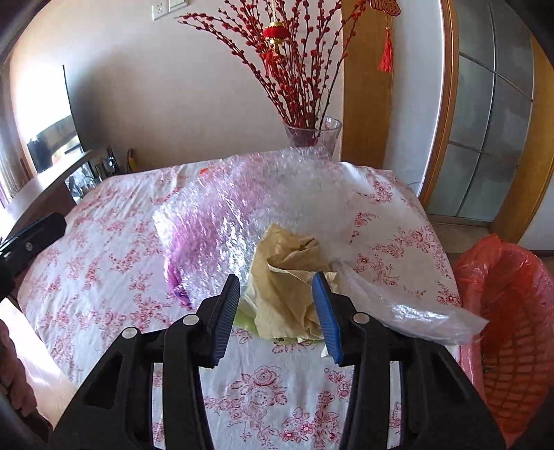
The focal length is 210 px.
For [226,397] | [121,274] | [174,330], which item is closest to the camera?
[174,330]

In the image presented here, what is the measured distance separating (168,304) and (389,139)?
783 mm

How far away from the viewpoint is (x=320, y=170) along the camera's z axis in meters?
0.204

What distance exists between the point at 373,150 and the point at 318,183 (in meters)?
0.598

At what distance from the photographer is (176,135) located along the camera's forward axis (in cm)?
78.3

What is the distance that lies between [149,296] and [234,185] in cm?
14.2

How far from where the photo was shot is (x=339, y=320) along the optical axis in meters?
0.077

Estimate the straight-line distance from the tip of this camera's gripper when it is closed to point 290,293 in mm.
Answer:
10

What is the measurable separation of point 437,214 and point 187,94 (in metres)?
1.540

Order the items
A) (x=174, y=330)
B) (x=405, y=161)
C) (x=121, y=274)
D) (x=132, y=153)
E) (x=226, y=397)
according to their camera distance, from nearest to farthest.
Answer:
(x=174, y=330), (x=226, y=397), (x=121, y=274), (x=405, y=161), (x=132, y=153)

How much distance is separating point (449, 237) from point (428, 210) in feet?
0.781

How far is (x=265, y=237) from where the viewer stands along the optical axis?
143 mm

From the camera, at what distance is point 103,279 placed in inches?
7.62

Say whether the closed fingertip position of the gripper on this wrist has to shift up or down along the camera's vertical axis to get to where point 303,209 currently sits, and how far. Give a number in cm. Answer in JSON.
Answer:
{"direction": "up", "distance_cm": 4.9}

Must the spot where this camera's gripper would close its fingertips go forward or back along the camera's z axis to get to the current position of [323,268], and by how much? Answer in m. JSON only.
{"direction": "forward", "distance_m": 0.019}

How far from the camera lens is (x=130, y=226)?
0.868ft

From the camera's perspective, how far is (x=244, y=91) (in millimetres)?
628

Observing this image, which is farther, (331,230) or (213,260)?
(331,230)

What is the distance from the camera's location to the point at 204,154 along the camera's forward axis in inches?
32.72

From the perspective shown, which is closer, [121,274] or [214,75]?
[121,274]

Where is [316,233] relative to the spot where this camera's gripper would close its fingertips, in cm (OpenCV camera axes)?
(3.1, -2.9, 4.0)

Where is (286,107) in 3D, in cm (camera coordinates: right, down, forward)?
(2.2, -25.5, 41.7)

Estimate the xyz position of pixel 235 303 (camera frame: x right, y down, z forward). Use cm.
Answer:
(-2.2, 4.1, 10.7)

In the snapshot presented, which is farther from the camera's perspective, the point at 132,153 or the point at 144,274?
the point at 132,153

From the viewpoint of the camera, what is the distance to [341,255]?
0.569 ft

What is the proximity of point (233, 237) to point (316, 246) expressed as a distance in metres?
0.062

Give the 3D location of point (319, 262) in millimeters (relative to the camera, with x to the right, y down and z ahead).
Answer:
(31, 27, 147)
